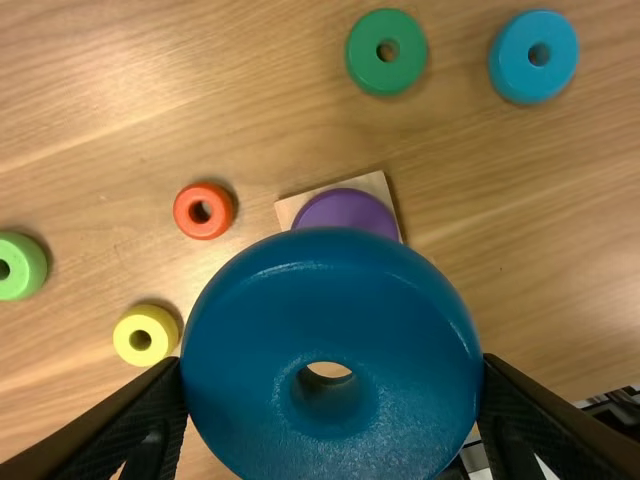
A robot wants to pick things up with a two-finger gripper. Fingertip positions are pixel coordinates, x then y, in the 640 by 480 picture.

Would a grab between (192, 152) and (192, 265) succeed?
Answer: Yes

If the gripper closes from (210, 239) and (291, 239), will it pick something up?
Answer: No

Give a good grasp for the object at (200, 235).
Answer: [[190, 170], [223, 248]]

